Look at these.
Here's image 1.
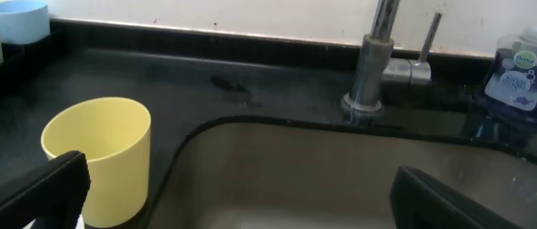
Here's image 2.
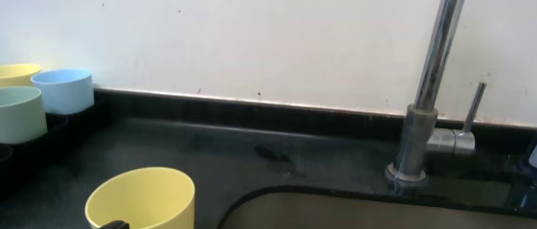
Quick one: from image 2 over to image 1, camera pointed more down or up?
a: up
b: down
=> b
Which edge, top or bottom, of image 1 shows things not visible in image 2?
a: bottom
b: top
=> a
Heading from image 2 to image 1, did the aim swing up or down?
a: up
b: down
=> b
